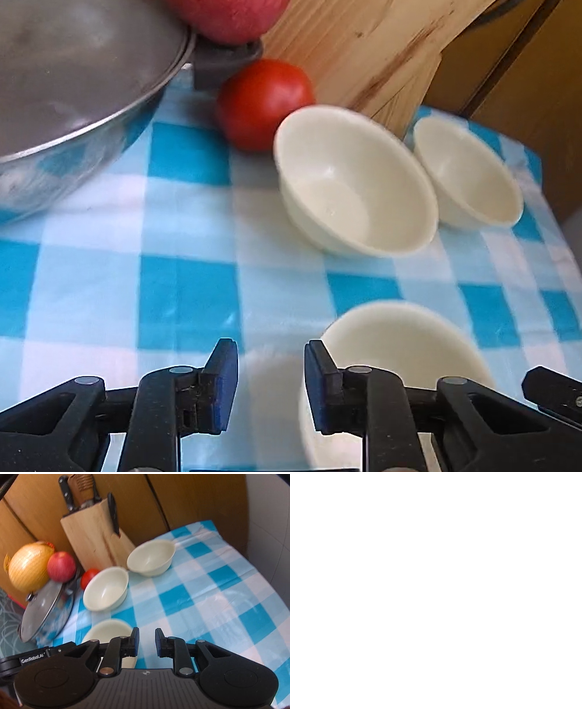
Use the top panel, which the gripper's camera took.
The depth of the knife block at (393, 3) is 262 mm.
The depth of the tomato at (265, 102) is 269 mm.
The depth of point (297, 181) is 286 mm.
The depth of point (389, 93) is 319 mm.
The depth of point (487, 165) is 369 mm.
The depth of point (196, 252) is 243 mm.
